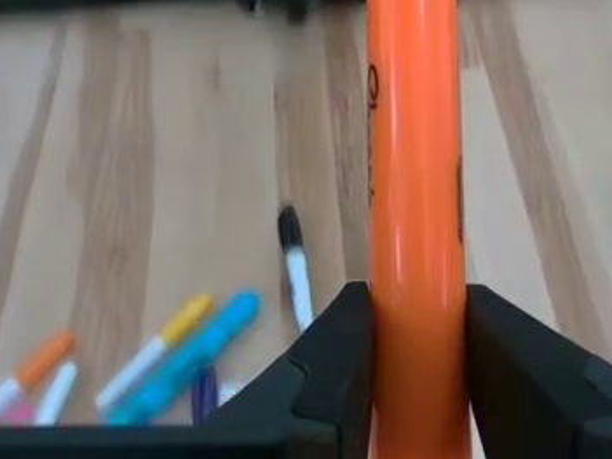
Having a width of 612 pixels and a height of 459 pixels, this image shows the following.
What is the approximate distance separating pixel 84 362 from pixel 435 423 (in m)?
0.315

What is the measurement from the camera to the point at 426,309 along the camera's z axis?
0.303 ft

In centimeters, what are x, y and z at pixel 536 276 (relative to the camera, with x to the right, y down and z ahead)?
(15.3, 3.1, 36.3)

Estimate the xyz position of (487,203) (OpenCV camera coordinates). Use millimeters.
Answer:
(130, -19, 393)

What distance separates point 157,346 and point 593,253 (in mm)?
289

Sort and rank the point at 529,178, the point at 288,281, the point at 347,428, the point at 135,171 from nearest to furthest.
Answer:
1. the point at 347,428
2. the point at 288,281
3. the point at 529,178
4. the point at 135,171

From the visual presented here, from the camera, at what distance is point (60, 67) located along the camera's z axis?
48.5 centimetres

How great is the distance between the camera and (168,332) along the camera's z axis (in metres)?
0.356

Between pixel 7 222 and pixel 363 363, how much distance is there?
40.0 cm

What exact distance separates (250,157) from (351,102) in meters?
0.093

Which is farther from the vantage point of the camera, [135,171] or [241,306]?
[135,171]

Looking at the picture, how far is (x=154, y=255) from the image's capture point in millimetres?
394

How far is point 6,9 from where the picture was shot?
520 mm

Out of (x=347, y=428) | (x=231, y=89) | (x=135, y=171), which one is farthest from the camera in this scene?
(x=231, y=89)

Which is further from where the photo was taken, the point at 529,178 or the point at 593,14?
the point at 593,14

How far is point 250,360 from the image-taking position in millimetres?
354

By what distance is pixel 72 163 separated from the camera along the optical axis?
0.436 metres

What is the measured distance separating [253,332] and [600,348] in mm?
217

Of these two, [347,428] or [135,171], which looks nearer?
[347,428]

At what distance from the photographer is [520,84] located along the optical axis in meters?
0.442

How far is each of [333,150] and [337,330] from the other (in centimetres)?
34.8

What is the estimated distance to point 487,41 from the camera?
468 mm

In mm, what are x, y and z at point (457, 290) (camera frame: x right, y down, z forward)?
(26, 10, 95)
